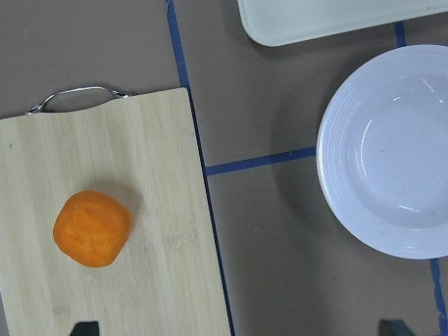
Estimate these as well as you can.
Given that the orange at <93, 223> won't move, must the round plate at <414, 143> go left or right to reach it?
left
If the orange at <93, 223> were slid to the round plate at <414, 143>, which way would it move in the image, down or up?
up
